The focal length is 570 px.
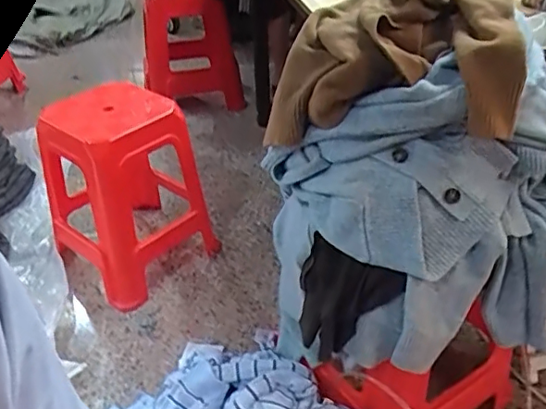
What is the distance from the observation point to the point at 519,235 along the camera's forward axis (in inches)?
33.27

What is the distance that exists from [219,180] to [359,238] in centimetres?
108.8

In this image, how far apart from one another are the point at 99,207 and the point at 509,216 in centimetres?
88.7

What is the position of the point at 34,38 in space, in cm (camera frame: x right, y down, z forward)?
(-104.6, -72.9, 248.5)

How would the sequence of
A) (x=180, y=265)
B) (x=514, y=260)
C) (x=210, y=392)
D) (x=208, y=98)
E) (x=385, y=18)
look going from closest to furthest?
(x=385, y=18) → (x=514, y=260) → (x=210, y=392) → (x=180, y=265) → (x=208, y=98)

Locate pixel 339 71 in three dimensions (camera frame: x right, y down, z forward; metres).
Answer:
(0.093, -0.187, 0.796)

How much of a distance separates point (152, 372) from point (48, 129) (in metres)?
0.60

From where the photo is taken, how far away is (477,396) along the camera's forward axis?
3.571ft

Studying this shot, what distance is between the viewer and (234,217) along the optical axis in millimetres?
1685

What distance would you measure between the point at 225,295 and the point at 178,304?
122mm

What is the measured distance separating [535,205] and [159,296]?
930 mm

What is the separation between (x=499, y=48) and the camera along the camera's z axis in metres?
0.70

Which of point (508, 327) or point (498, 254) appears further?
point (508, 327)

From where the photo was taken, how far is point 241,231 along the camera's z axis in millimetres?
1650

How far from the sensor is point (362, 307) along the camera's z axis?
873 mm

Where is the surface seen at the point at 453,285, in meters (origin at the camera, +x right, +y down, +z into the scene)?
(0.273, 0.122, 0.854)

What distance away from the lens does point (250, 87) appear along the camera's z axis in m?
2.10

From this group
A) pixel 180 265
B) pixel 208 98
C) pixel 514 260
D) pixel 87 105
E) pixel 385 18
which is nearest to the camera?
pixel 385 18

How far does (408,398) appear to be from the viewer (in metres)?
0.99

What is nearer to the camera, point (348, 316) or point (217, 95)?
point (348, 316)

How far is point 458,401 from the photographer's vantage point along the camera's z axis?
3.502 ft

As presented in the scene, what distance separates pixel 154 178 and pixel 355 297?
904mm

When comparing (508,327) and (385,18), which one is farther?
(508,327)
